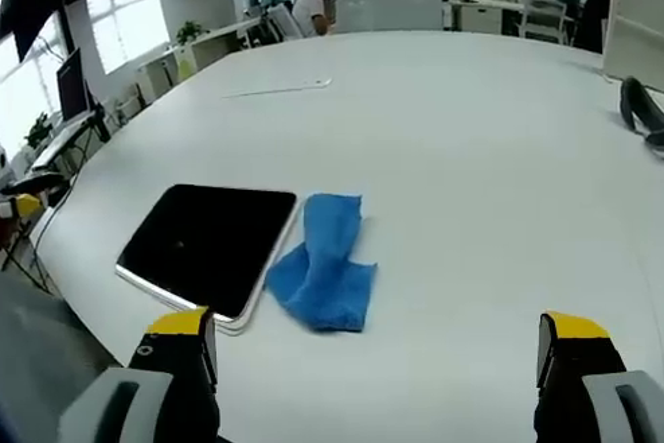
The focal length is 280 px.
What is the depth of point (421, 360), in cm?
16.9
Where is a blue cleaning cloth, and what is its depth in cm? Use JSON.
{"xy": [324, 288], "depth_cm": 20.3}
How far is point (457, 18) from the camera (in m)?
2.235
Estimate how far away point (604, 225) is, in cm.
22.3
